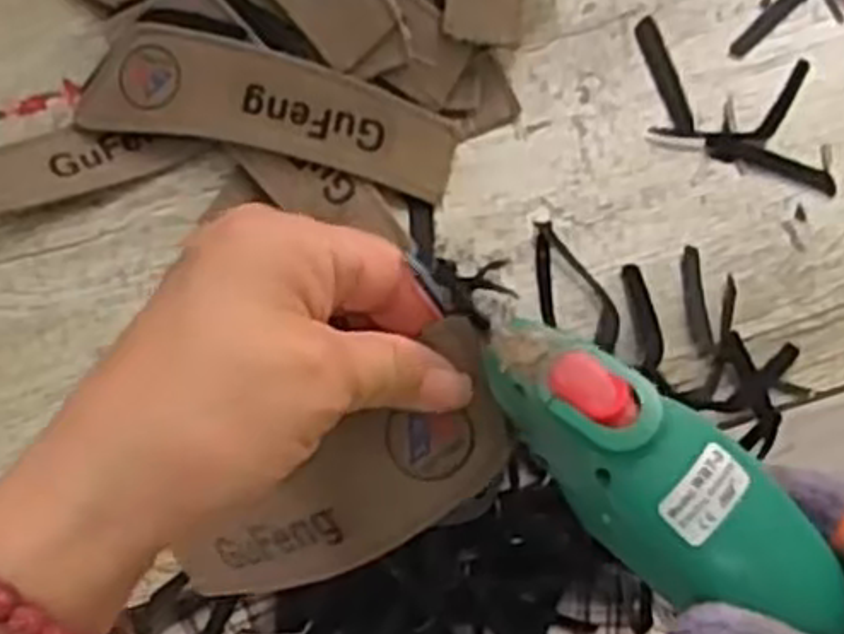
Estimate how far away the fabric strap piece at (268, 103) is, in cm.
47.7
